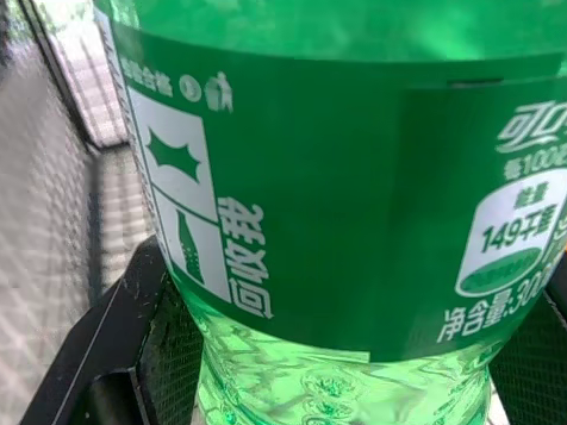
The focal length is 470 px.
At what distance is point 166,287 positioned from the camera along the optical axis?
69 millimetres

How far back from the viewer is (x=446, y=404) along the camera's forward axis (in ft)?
0.230

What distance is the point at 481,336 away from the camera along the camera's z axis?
0.204ft

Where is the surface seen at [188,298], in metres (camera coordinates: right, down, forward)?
(-0.013, 0.012, 0.065)

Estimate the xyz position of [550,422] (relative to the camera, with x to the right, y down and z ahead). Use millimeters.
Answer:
(38, 30, 66)

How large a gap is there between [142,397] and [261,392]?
0.017m

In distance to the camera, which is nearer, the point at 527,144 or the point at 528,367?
the point at 527,144

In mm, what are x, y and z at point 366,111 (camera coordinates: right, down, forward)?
(8, -9, 43)

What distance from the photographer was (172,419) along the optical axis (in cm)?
7.0

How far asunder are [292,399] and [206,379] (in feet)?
0.063

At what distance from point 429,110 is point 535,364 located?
48 millimetres

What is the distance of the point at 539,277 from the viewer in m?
0.060

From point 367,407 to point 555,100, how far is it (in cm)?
4.7

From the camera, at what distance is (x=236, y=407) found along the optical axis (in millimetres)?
77

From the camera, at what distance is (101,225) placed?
306mm

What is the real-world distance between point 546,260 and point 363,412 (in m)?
0.033

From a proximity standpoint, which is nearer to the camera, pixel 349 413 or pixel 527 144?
pixel 527 144

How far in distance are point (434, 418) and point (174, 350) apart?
0.040 m

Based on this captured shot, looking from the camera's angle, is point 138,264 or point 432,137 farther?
point 138,264

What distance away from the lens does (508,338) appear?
0.225ft

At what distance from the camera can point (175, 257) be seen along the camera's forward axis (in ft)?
0.201
